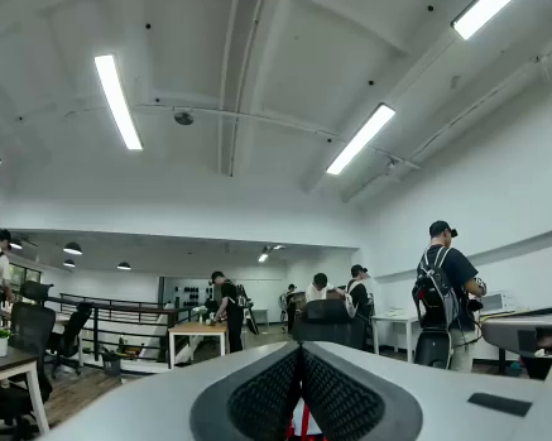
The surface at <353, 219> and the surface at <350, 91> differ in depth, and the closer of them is the surface at <350, 91>.
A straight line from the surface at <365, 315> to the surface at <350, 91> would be 10.1 ft long.
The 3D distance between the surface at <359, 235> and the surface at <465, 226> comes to 7.1 ft.
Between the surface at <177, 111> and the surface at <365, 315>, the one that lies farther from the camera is the surface at <365, 315>.
